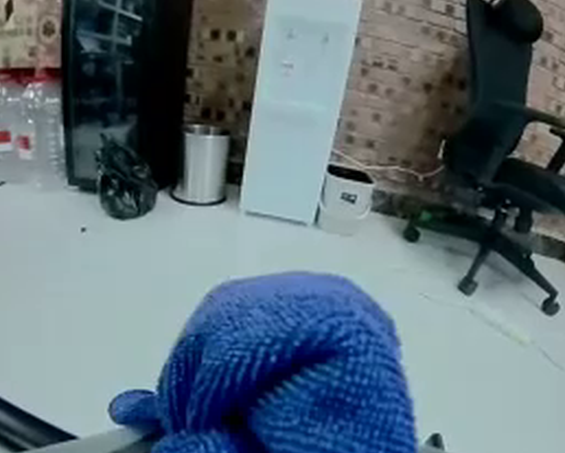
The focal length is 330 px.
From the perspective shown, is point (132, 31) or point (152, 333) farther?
point (132, 31)

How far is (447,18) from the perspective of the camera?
3.975ft

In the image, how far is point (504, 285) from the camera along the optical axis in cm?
111.0

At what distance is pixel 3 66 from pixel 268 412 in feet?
5.317

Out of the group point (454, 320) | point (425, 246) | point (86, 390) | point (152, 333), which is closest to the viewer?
point (86, 390)

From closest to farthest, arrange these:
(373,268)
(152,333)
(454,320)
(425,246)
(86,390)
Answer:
(86,390) < (152,333) < (454,320) < (373,268) < (425,246)

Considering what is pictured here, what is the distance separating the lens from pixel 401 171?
147.5 cm

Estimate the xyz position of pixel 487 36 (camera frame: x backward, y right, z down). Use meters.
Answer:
(-1.006, 0.714, -0.671)

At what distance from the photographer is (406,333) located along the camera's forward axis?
768 mm

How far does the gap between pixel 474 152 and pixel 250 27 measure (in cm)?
98.5

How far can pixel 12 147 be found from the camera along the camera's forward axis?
1119 mm

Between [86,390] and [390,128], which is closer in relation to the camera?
[86,390]

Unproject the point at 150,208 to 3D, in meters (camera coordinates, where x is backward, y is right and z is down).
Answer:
(-1.126, -0.469, -0.069)

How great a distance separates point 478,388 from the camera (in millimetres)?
635

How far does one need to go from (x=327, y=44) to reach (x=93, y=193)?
1.015 metres

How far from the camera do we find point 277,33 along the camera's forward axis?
98.6cm

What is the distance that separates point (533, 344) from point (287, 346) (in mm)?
1084

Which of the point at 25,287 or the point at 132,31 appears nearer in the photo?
the point at 25,287

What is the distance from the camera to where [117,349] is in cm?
56.2

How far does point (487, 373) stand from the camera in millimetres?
682

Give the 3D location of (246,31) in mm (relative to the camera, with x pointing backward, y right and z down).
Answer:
(-1301, -138, -819)

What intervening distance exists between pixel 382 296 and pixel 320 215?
419mm
